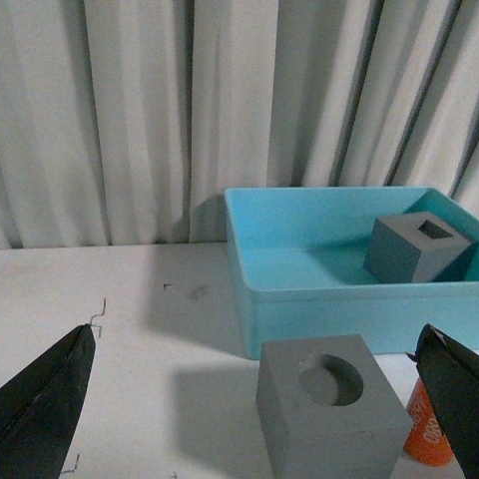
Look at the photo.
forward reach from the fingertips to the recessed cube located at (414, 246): 33.7 cm.
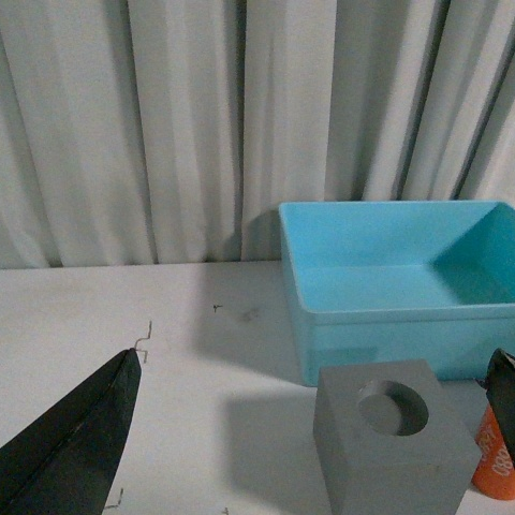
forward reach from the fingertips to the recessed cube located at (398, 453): 10.1 cm.
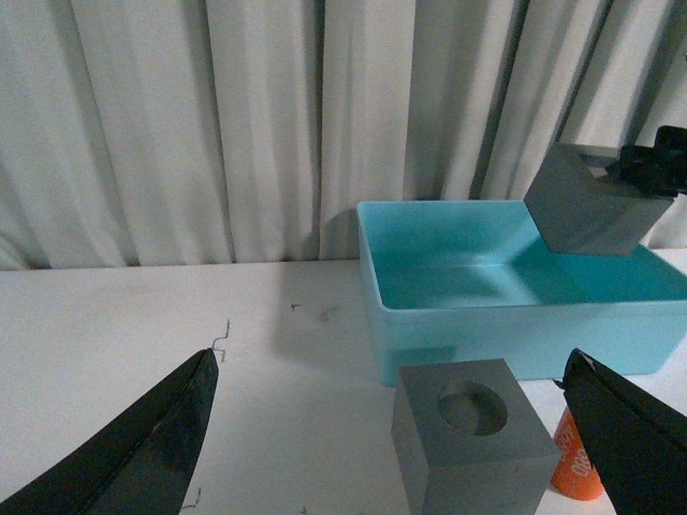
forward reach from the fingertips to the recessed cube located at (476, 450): 10.2 cm.
